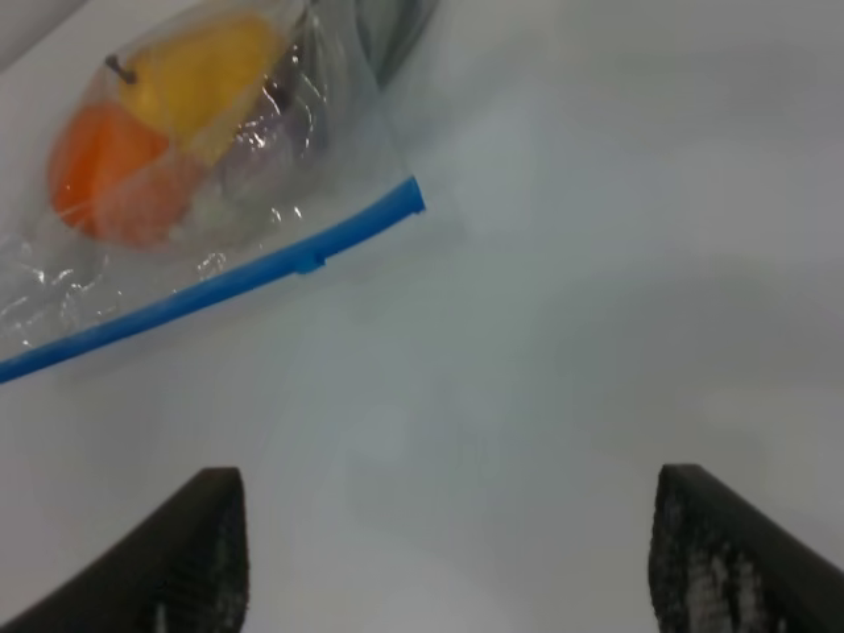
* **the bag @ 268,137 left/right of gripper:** left
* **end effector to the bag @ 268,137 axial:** 28.1 cm
